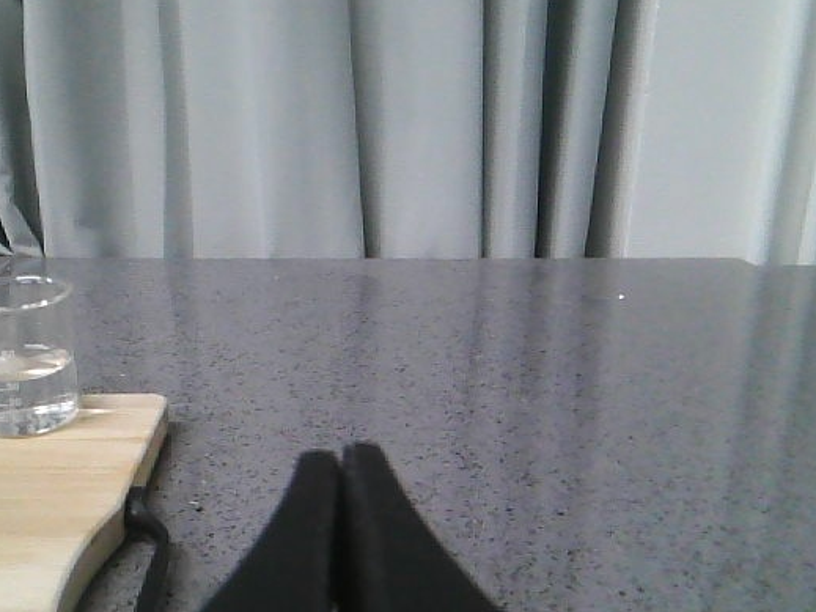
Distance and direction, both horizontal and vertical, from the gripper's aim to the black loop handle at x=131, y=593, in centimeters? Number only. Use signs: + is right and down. -7.4, 12.1
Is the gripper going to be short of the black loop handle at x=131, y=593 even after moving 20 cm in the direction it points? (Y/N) N
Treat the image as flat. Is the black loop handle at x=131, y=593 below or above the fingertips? below
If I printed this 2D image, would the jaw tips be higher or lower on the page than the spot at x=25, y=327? lower
